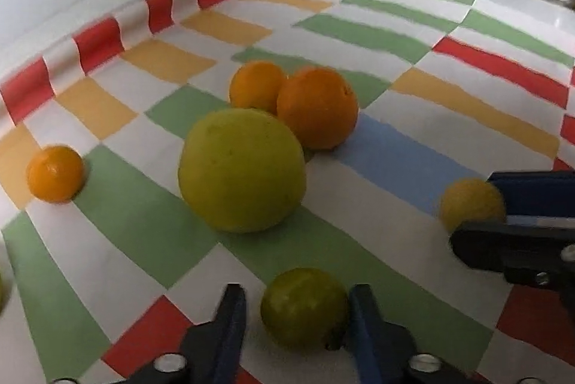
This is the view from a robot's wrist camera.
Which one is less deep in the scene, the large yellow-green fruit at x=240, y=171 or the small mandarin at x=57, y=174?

The large yellow-green fruit is nearer.

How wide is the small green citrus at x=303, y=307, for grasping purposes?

Looks like 1.1 inches.

